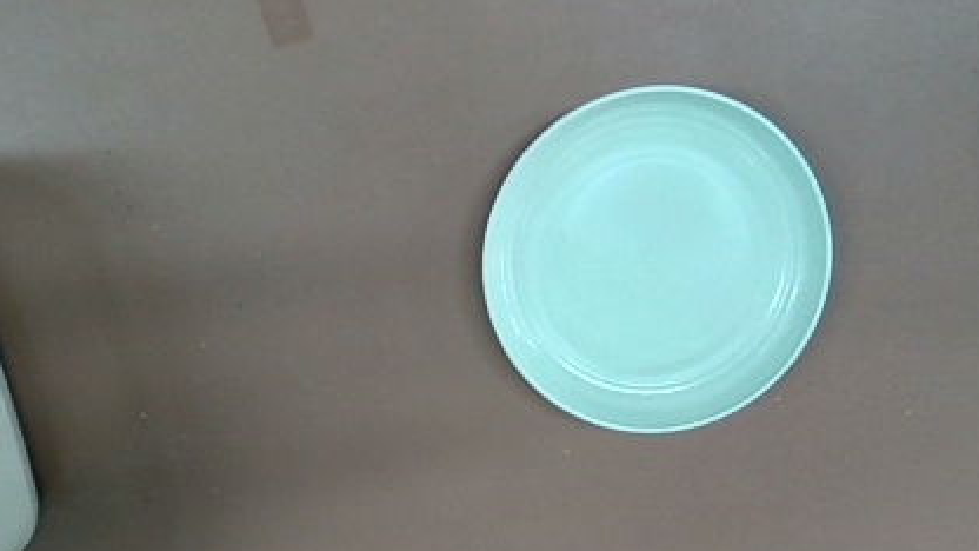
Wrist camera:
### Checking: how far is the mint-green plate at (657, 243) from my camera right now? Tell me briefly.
Seen from the camera, the mint-green plate at (657, 243) lies at a depth of 0.530 m.

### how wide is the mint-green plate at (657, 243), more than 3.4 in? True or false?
true

